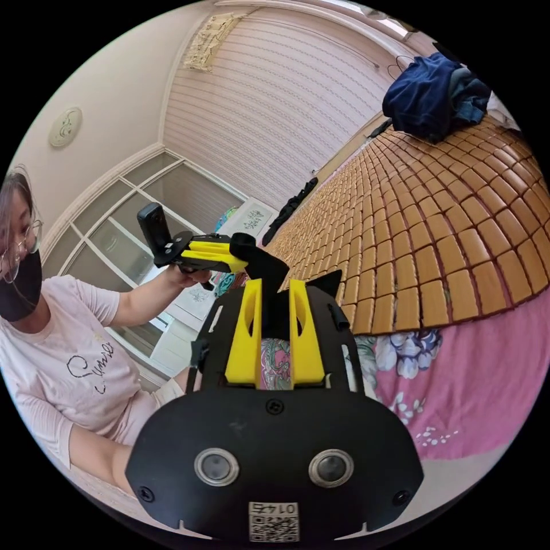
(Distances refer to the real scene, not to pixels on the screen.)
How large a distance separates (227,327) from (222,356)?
0.055 ft

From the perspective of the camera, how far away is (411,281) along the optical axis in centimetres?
11.1

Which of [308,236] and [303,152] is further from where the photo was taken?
[303,152]

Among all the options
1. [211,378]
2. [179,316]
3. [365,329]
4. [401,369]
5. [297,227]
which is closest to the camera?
[211,378]

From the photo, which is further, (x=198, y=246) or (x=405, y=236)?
(x=198, y=246)

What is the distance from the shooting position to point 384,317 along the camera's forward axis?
0.120m

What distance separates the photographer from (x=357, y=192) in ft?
1.085

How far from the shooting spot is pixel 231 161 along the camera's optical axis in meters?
1.714

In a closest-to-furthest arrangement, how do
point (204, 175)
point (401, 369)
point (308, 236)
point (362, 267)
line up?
1. point (401, 369)
2. point (362, 267)
3. point (308, 236)
4. point (204, 175)

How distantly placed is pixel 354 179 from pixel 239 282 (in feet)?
2.947

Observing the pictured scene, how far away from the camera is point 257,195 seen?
2051 millimetres

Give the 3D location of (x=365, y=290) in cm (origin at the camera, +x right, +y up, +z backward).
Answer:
(9.6, -1.1, -15.9)

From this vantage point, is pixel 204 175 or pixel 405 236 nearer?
pixel 405 236

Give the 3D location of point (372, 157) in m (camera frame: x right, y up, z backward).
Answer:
(0.296, 0.380, -0.359)

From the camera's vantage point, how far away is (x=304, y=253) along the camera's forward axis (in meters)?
0.393

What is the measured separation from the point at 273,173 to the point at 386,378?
214.2 centimetres

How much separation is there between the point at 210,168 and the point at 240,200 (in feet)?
2.221

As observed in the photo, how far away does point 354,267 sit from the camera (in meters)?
0.196

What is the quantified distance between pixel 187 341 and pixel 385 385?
5.513 feet

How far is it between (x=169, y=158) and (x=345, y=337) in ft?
9.966

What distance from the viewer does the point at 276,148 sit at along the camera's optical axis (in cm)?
145.0

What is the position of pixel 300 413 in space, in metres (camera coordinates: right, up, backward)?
(0.008, -0.043, -0.041)

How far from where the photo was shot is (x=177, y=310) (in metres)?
1.303
